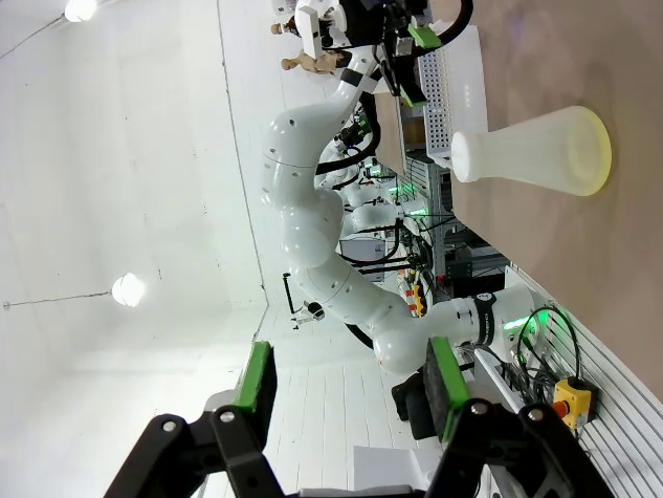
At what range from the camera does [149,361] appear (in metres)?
3.815

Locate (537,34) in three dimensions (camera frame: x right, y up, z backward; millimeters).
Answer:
(278, 292, -401)

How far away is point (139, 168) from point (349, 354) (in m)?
3.402

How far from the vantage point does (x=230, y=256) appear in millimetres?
4875

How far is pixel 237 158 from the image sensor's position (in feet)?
14.520

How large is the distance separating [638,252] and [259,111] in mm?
4432

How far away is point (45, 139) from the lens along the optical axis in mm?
3791

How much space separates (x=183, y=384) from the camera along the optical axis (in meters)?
3.399

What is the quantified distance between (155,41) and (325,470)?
15.727 feet

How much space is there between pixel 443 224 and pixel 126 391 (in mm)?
3374

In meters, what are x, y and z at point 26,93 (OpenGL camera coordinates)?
(-3.804, 1.947, -3.321)

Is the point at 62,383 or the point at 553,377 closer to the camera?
the point at 553,377

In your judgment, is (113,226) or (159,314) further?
(159,314)

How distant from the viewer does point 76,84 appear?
3793 millimetres

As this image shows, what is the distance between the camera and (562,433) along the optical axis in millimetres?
78

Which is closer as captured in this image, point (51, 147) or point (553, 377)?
point (553, 377)

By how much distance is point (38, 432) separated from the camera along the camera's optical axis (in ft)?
8.307
